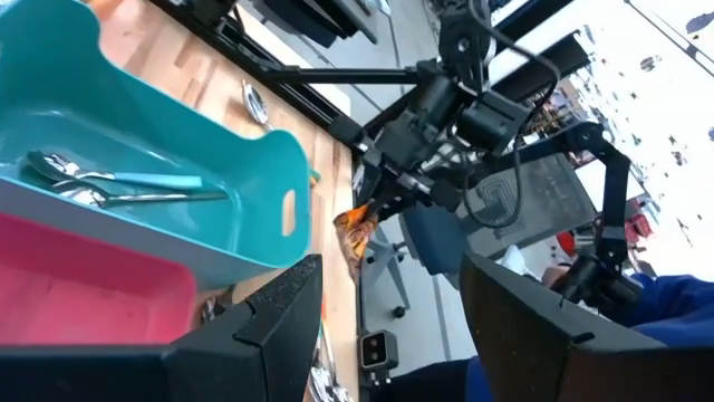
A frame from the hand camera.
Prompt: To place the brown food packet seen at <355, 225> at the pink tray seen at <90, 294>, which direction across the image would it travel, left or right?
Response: left

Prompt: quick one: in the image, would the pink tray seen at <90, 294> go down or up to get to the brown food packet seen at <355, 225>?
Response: up

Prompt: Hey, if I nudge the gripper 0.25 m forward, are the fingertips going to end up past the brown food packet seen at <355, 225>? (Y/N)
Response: N

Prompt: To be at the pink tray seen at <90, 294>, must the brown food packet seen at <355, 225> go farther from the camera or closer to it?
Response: closer

